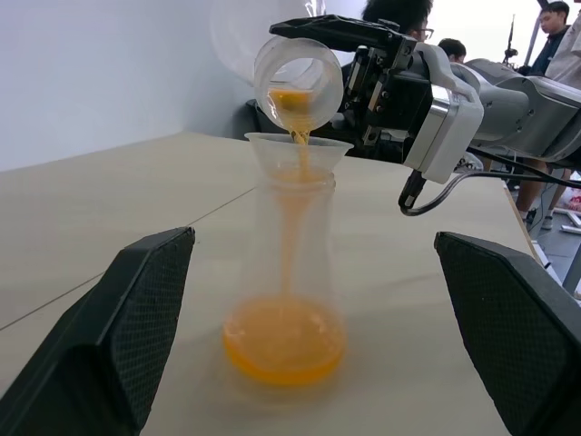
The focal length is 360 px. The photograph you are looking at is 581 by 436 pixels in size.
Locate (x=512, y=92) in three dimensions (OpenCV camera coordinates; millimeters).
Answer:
(163, -93, 257)

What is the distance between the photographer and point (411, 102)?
0.20 m

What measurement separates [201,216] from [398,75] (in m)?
0.31

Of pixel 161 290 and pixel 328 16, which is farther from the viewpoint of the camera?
pixel 328 16

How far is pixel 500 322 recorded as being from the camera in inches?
2.80

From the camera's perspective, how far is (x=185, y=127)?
0.86 meters

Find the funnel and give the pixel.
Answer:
(297,150)

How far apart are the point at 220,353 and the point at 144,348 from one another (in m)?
0.18

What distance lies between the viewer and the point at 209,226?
0.41 m

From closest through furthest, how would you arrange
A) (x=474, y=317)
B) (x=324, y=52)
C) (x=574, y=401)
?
(x=574, y=401) < (x=474, y=317) < (x=324, y=52)

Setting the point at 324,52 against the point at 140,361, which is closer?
the point at 140,361

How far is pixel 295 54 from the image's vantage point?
0.19 m

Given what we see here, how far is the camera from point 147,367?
0.07 metres

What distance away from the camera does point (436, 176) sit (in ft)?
0.69

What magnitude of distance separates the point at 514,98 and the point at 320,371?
234 millimetres

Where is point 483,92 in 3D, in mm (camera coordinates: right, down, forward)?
(132, -87, 241)

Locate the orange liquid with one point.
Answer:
[283, 341]

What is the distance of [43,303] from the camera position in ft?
0.90
